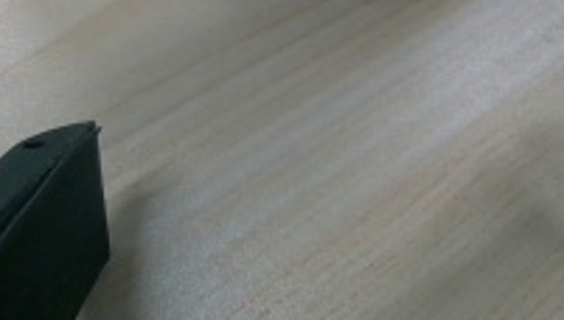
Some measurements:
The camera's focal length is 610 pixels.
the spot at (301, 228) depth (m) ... 0.110
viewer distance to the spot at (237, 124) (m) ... 0.118
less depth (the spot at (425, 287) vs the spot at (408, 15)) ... spot at (425, 287)
